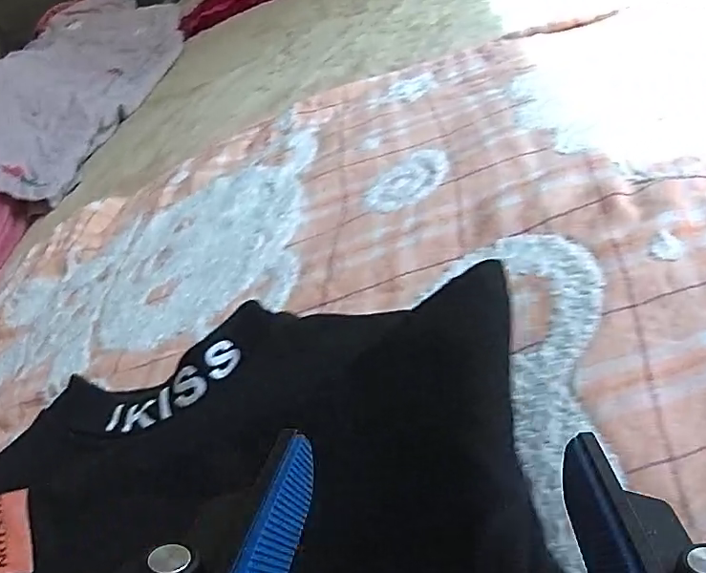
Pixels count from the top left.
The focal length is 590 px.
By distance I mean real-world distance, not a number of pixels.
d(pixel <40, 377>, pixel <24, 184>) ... 49.4cm
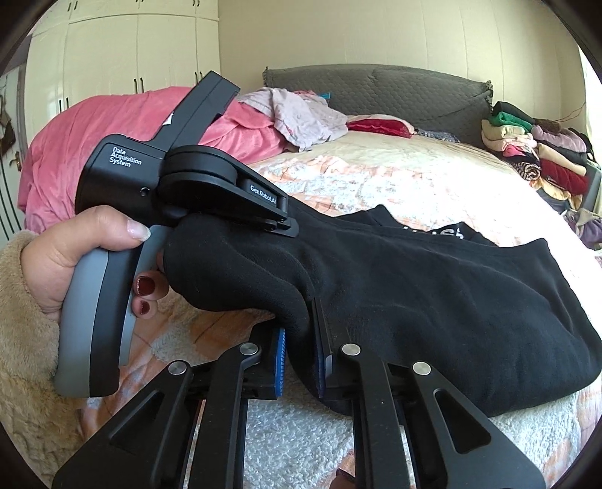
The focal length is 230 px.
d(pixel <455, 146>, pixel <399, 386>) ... 153.8cm
